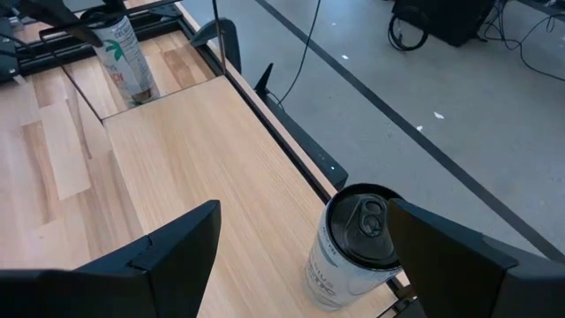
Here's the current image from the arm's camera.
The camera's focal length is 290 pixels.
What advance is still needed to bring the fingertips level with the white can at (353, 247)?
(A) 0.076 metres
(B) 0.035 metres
(B) 0.035 metres
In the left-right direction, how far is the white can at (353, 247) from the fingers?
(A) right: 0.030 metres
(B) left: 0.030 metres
(A) right: 0.030 metres
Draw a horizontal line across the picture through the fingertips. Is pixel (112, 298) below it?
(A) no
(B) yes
(B) yes
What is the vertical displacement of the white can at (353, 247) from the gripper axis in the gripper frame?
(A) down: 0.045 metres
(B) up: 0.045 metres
(A) down: 0.045 metres
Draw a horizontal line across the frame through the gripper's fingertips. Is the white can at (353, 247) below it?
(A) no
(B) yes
(B) yes
